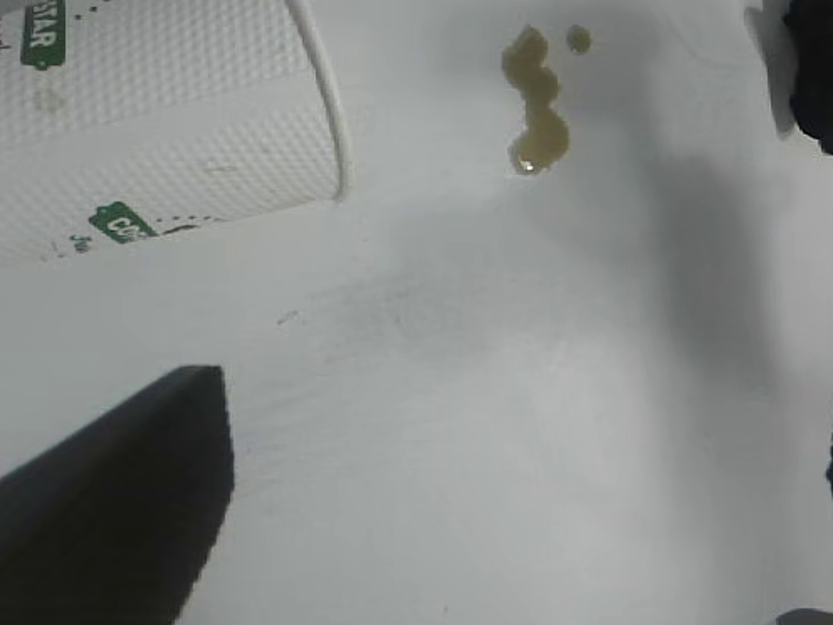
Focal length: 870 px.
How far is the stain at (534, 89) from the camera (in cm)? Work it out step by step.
Physical span: about 6.5 cm
Edges: (529, 27), (541, 169)
Span in pixels = sqrt((541 - 529)^2 + (169 - 27)^2) = 143 px
Depth = focal length * physical span / span in pixels = 870 * 6.5 / 143 = 39.5 cm
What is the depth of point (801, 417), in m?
0.44
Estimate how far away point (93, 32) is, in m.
0.23
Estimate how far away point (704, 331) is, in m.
0.42
